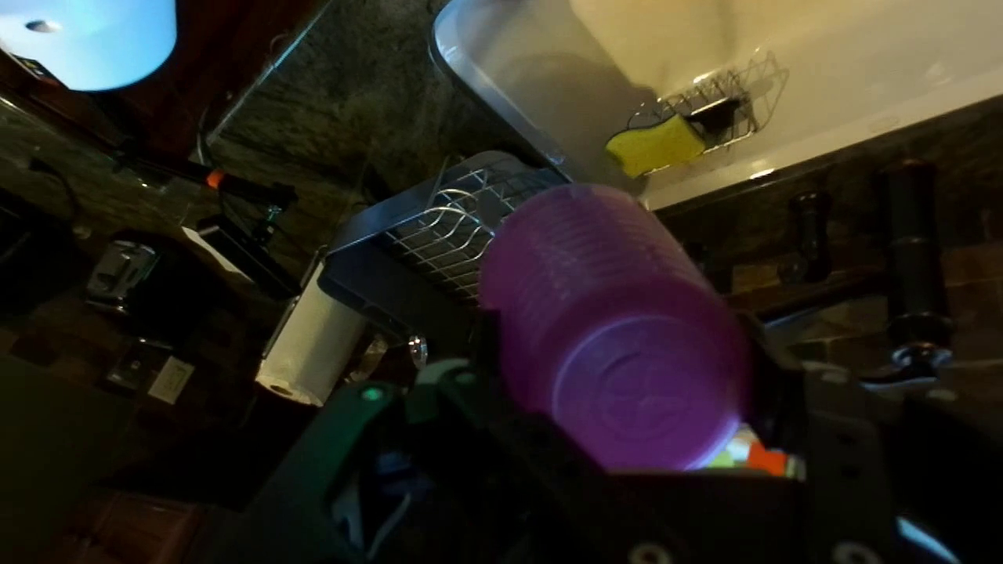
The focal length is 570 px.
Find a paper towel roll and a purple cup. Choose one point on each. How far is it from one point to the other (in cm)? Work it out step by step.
Paper towel roll: pixel (318, 335), depth ≈ 110.4 cm
Purple cup: pixel (624, 351), depth ≈ 13.5 cm
Offset in the image plane ≈ 39.7 cm
Depth offset = 110.4 − 13.5 = 96.9 cm
Straight-line distance = √(offset in the image plane² + depth offset²) = √(39.7² + 96.9²) = 104.7 cm
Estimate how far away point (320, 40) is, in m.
0.690
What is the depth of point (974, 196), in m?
0.659
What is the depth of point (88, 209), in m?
1.351
